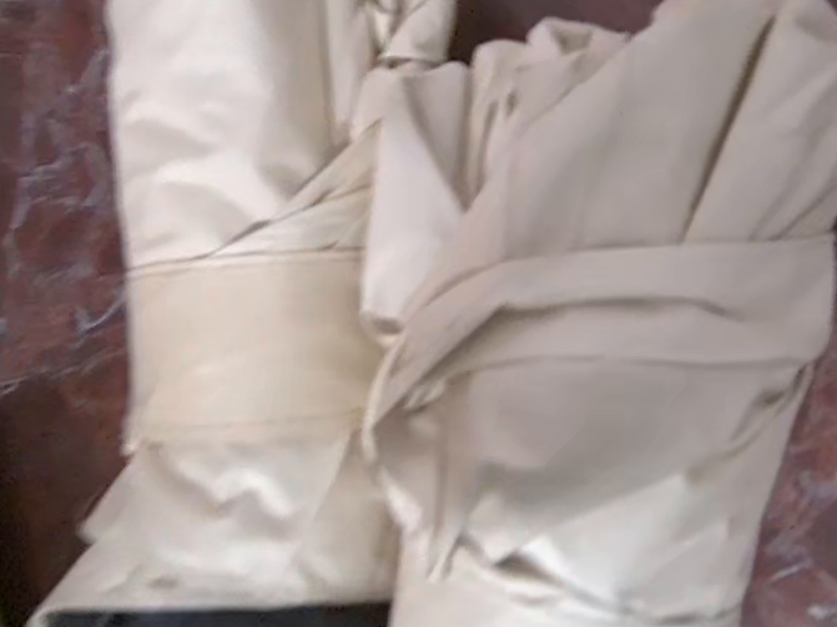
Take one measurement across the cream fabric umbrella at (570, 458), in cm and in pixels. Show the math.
Physical size ≈ 6.3 cm
Edges: (369, 430), (771, 487)
Apparent size = sqrt((771 - 369)^2 + (487 - 430)^2) = 406 px
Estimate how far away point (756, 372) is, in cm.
12.1
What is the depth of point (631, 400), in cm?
11.5
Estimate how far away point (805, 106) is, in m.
0.120
